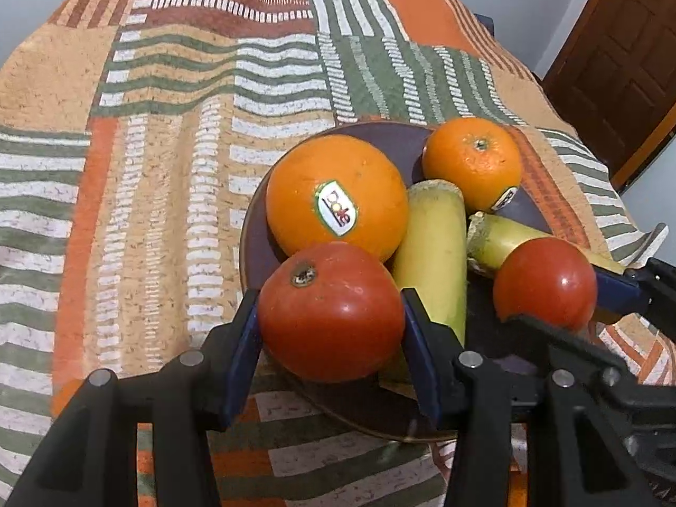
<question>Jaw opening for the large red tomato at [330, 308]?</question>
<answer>4.5cm</answer>
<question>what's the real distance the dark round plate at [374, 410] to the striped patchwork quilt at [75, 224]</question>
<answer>20.2cm</answer>
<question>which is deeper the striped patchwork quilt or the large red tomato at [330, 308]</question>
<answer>the striped patchwork quilt</answer>
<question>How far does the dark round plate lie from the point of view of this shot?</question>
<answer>12.2cm</answer>
